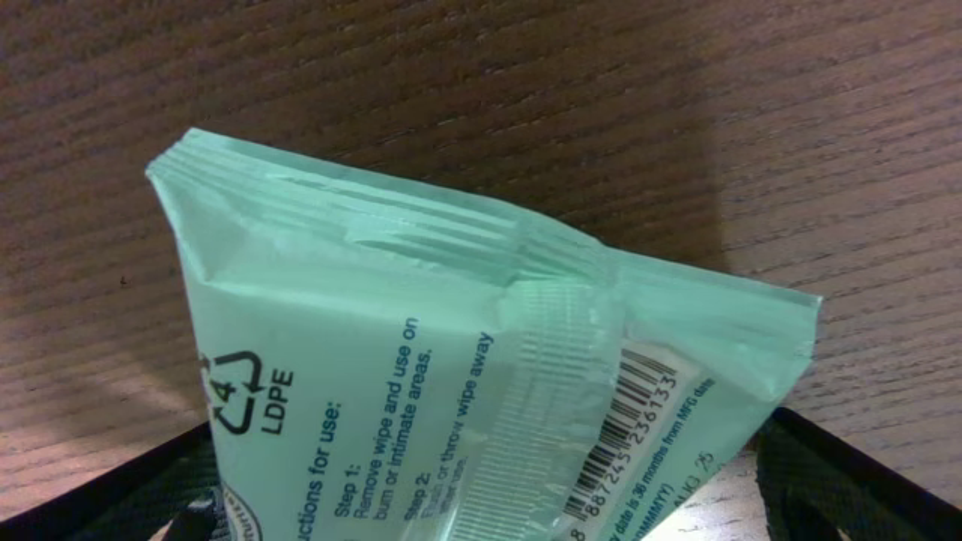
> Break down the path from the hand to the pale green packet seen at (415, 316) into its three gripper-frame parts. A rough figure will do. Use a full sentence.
The TCP reaches the pale green packet seen at (415, 316) after a tool-frame translation of 7 mm to the left, 43 mm up and 23 mm back.
